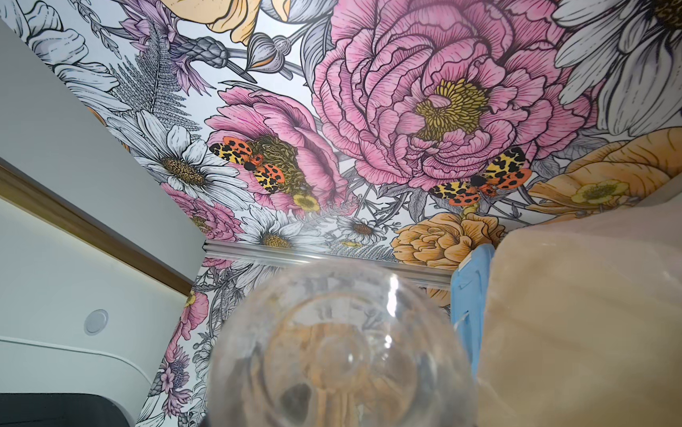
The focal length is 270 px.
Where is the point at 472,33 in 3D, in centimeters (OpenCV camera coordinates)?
(14.0, -17.9, 29.3)

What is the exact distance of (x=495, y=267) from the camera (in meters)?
0.251

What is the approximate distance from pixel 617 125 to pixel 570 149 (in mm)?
49

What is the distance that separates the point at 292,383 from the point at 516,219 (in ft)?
1.897

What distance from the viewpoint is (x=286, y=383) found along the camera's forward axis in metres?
0.064

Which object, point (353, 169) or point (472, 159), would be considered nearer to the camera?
point (472, 159)

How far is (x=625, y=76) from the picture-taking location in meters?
0.305

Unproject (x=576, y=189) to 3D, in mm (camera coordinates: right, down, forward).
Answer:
(377, -36, 442)

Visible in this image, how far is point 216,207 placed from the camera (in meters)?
0.684

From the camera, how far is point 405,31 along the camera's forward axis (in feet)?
0.989

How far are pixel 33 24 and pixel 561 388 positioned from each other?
2.437 ft

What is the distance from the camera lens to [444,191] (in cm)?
49.6

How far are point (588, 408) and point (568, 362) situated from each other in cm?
3.5

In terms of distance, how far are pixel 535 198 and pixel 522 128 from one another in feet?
0.520

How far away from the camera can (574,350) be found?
0.757 ft

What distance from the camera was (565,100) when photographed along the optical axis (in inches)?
13.16

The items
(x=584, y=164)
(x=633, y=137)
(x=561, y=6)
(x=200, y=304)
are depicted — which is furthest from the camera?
(x=200, y=304)

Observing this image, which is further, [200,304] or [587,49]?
[200,304]

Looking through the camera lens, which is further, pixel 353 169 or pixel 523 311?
pixel 353 169

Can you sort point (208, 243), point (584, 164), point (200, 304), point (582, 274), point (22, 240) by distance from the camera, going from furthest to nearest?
point (22, 240) → point (208, 243) → point (200, 304) → point (584, 164) → point (582, 274)

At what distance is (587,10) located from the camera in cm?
26.6

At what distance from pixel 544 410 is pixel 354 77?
0.376 metres

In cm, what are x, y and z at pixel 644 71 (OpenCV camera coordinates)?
(32.2, -14.1, 29.9)
